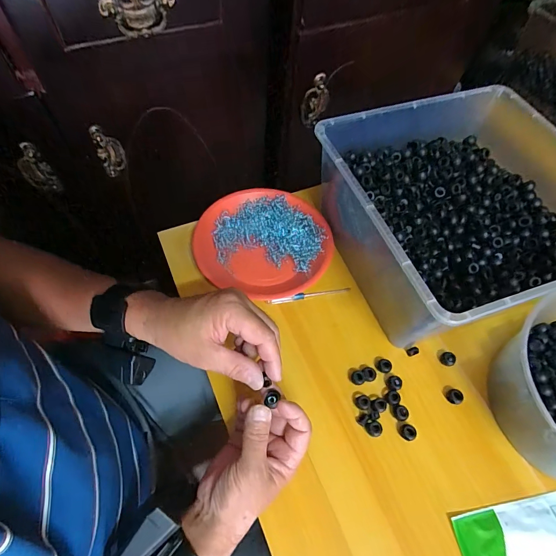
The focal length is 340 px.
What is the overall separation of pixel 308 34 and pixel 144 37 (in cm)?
23.2

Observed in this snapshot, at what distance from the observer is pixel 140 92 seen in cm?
52.3

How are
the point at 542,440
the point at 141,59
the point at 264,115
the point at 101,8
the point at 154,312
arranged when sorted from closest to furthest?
1. the point at 154,312
2. the point at 542,440
3. the point at 101,8
4. the point at 141,59
5. the point at 264,115

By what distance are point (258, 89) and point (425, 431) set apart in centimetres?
57.7

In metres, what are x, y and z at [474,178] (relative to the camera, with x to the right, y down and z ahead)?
(0.269, -0.134, 0.500)

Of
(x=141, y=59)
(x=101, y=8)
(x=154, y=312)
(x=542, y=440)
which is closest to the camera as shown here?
(x=154, y=312)

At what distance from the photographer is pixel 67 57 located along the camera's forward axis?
17.89 inches

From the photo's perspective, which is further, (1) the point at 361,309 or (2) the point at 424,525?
(1) the point at 361,309

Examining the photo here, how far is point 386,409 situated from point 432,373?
0.082 metres

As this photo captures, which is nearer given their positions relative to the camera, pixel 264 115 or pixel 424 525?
pixel 424 525

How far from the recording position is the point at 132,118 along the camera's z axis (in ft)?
1.802

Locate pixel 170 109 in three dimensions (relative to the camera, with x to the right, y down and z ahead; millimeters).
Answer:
(-174, -264, 562)

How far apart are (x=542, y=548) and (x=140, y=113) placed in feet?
2.445

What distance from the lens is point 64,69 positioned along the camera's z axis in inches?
18.35

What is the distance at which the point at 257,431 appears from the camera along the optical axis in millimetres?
302

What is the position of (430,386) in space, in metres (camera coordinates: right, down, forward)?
(0.186, 0.137, 0.419)

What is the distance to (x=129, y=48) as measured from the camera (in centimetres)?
47.4

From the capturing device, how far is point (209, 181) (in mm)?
666

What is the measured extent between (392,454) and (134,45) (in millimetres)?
607

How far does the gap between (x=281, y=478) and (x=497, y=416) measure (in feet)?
0.906

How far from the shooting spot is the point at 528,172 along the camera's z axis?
1.632 ft

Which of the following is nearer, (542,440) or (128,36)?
(542,440)

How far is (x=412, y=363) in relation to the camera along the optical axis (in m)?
0.433
